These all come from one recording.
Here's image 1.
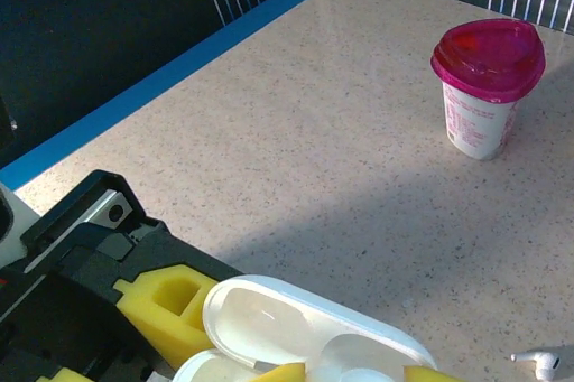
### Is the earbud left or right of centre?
right

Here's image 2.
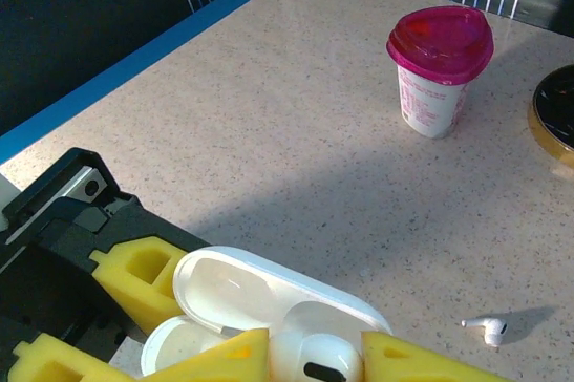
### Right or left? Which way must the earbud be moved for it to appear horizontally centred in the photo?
left

